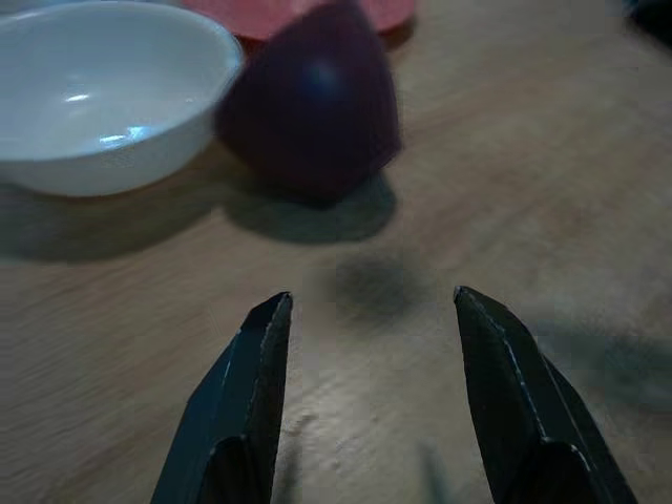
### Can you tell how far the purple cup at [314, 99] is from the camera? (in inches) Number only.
7.2

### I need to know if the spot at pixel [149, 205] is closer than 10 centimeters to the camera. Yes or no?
No.

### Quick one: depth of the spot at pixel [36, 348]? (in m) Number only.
0.169

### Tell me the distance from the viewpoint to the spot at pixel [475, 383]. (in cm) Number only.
8.9

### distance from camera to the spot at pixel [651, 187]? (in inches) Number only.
10.0

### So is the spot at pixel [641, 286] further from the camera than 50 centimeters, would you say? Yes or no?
No.

